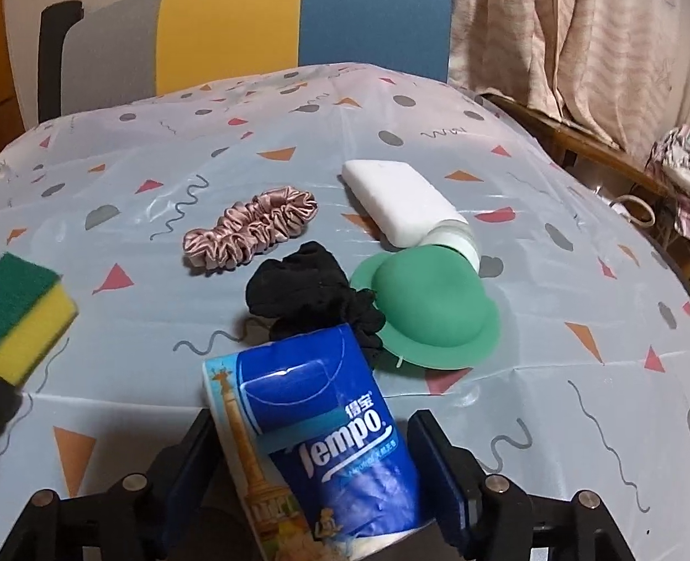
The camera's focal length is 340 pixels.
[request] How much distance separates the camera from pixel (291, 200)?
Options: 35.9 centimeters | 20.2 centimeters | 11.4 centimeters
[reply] 20.2 centimeters
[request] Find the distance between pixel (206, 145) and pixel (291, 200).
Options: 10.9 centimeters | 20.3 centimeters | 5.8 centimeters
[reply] 20.3 centimeters
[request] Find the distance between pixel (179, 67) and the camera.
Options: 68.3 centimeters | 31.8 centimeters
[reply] 68.3 centimeters
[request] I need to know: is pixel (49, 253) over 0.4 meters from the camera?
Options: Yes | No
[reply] No
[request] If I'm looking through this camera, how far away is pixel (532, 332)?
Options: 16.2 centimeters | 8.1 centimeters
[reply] 16.2 centimeters
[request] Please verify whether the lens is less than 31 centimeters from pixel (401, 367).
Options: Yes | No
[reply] Yes
